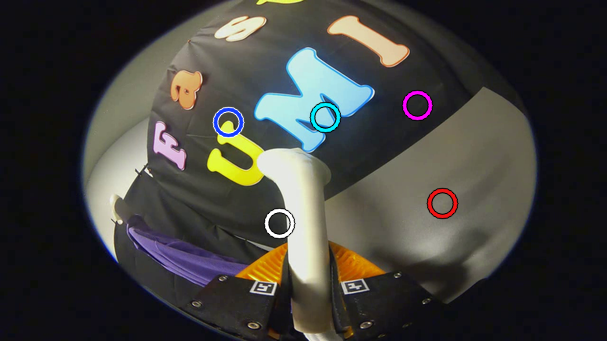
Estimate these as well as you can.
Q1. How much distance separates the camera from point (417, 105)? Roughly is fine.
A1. 17 inches

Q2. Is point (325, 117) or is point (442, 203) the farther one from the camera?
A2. point (325, 117)

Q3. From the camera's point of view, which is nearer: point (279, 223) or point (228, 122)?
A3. point (228, 122)

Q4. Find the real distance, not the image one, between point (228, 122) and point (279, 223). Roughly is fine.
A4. 26 inches

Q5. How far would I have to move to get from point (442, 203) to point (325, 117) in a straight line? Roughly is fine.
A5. 19 inches

